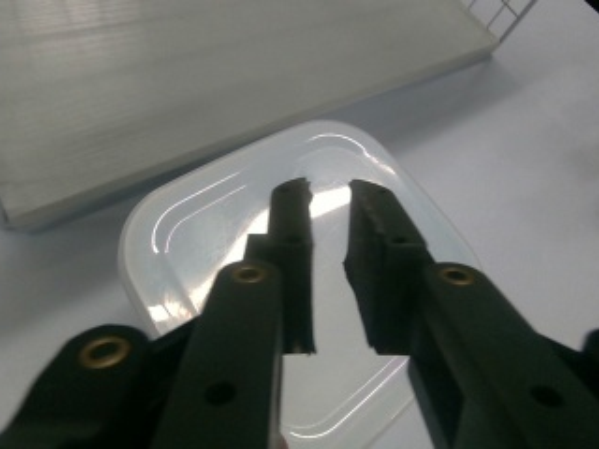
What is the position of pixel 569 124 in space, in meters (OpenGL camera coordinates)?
(0.241, 0.089, -0.358)

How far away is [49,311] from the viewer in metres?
0.177

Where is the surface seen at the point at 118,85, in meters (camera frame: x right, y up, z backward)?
(-0.101, 0.078, -0.226)

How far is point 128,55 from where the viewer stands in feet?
0.782

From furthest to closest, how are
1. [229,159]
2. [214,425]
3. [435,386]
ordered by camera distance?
[229,159] > [435,386] > [214,425]

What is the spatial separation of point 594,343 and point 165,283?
11.6 cm

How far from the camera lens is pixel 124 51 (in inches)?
9.38

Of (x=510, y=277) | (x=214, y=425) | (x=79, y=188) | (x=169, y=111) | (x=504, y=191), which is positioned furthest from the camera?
(x=504, y=191)

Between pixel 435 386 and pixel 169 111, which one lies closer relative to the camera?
pixel 435 386

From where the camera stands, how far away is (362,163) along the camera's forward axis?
0.181 metres

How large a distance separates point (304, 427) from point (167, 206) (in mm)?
88

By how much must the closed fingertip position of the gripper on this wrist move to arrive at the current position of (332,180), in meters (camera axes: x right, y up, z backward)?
(0.009, 0.014, -0.066)

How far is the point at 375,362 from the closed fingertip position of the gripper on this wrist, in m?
0.067

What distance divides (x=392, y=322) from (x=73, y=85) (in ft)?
0.707

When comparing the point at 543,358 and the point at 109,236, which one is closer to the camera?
the point at 543,358

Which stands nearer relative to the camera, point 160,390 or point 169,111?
point 160,390

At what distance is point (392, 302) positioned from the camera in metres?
0.086

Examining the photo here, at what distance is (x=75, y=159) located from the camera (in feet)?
0.652

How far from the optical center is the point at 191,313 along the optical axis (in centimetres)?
13.4

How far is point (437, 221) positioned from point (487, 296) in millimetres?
110

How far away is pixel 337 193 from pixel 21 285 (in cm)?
14.5

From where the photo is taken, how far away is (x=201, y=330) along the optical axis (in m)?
0.063

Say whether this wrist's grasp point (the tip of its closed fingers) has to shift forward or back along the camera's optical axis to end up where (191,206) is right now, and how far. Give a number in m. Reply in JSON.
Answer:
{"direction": "forward", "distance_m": 0.042}

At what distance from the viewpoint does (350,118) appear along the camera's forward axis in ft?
0.929

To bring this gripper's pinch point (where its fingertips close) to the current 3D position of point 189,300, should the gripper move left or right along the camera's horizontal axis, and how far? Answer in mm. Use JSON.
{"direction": "left", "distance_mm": 42}

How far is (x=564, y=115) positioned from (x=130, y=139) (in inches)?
14.31

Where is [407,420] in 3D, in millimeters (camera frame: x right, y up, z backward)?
(53, -96, -198)
